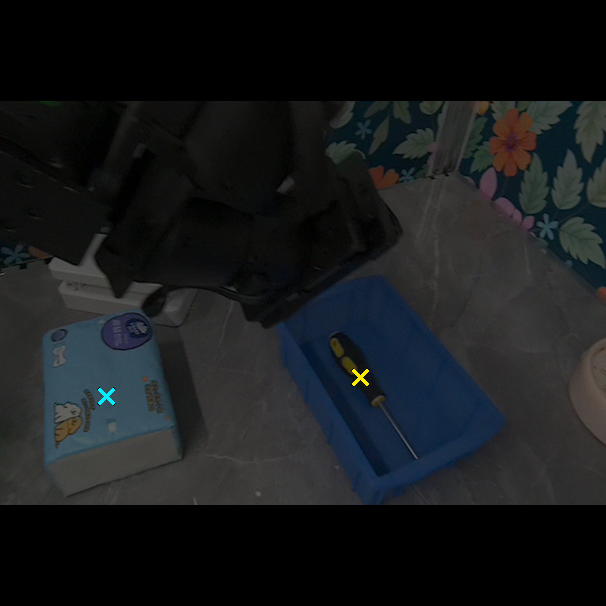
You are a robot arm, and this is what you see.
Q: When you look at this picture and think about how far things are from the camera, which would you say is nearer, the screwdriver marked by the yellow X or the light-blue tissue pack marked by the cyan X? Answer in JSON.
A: {"value": "light-blue tissue pack"}
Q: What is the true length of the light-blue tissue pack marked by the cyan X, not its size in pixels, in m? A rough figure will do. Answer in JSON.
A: {"value_m": 0.14}
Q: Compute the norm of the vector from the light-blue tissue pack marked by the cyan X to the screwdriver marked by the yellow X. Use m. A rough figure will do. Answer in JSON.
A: {"value_m": 0.23}
